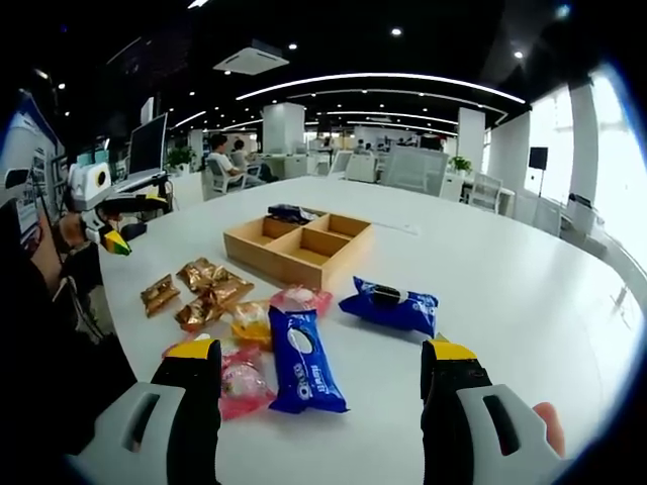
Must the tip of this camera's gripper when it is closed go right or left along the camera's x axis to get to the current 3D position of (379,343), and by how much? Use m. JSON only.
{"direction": "right", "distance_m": 0.051}

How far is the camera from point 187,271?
288 millimetres

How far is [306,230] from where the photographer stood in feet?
1.227

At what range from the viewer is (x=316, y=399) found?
0.404 ft

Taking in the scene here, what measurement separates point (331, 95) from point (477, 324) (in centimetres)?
592.5

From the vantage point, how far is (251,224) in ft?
1.310

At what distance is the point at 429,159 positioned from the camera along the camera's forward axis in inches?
45.30

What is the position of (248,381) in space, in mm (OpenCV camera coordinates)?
(-60, 110, 140)

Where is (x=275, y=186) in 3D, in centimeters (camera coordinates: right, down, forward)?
(-21.8, -27.9, 95.8)

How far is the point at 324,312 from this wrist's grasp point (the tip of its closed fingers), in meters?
0.126

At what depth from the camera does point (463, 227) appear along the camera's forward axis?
0.559m

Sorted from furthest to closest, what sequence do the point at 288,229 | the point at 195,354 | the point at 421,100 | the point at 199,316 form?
1. the point at 421,100
2. the point at 288,229
3. the point at 199,316
4. the point at 195,354

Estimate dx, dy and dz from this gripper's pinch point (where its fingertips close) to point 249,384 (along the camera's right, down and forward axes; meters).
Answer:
(-0.070, 0.057, 0.010)

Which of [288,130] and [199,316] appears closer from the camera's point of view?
[199,316]

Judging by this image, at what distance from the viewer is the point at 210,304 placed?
0.743ft

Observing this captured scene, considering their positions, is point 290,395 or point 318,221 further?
point 318,221

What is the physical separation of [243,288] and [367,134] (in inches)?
227.28

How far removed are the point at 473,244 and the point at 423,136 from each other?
571.6 cm

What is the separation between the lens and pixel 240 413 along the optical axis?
0.395ft

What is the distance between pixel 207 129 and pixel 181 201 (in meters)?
4.610

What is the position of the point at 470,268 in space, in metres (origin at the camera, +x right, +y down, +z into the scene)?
(0.296, 0.045, 0.347)

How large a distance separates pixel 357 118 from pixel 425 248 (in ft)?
18.684

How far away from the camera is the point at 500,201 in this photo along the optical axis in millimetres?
2270

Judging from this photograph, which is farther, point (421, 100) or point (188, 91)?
point (421, 100)

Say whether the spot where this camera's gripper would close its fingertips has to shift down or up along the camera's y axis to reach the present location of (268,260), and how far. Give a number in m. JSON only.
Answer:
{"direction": "up", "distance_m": 0.034}

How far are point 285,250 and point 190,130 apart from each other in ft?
21.459

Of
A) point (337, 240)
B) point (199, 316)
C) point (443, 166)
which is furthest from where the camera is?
point (443, 166)
